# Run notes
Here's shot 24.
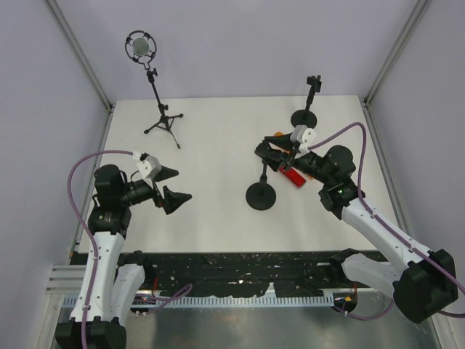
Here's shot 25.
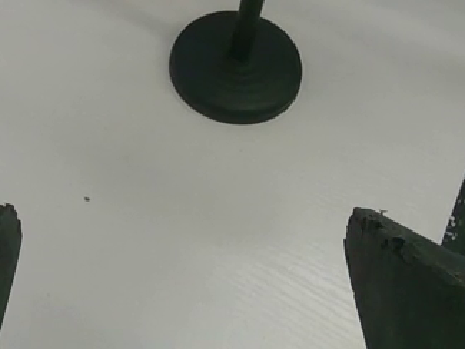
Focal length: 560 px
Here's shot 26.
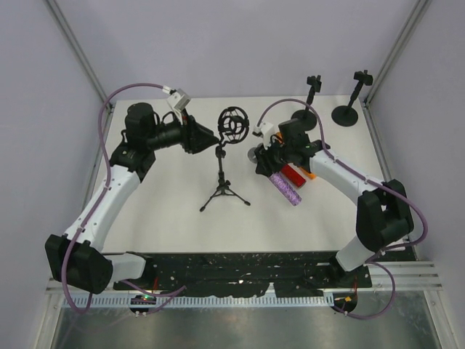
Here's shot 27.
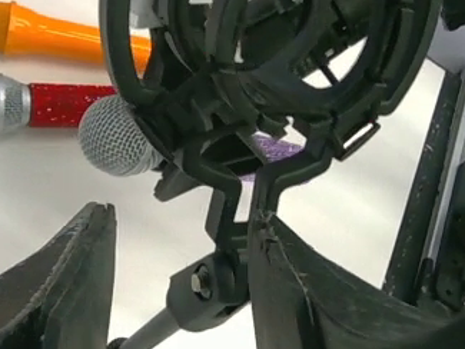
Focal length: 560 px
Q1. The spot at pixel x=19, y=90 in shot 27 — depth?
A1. 453 millimetres

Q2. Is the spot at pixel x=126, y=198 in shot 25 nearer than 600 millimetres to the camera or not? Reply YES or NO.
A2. YES

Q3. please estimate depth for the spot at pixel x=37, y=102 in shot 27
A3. 460 millimetres

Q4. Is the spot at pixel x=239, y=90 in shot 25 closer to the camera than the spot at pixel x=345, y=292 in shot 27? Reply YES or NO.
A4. NO

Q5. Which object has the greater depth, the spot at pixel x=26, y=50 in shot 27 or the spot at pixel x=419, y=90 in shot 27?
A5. the spot at pixel x=419, y=90 in shot 27

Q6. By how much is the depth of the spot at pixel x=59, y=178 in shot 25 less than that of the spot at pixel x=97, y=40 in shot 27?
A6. 128 millimetres

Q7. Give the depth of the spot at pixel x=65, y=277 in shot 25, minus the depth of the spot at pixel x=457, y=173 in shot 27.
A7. -322 millimetres

